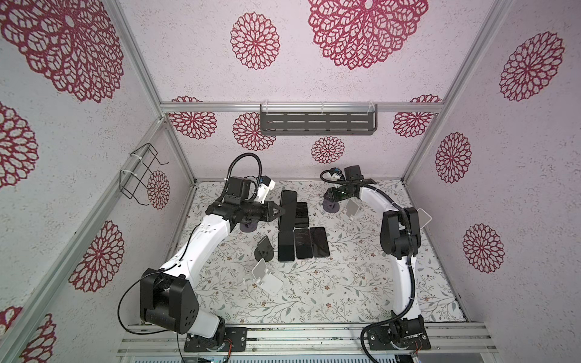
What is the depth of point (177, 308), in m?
0.421
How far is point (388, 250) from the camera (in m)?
0.640
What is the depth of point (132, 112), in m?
0.809
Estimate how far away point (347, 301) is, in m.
0.838
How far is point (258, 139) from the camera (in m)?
1.096
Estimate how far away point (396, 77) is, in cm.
87.8
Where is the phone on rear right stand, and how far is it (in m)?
(302, 236), 1.007 m
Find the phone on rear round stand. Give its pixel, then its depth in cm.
(319, 236), 101.4 cm
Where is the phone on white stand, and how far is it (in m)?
(300, 209), 1.103 m
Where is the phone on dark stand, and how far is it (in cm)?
(286, 237), 99.7 cm
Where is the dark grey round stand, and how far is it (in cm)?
(265, 250), 91.2 cm
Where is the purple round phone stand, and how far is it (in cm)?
(247, 227), 100.9 cm
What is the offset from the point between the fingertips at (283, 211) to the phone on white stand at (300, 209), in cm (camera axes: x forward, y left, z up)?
30.6, -7.3, -0.5
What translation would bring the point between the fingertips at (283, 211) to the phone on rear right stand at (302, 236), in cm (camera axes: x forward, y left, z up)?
20.9, -7.8, -12.3
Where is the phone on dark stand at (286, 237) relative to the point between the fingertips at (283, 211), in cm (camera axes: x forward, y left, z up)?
19.9, -0.7, -12.7
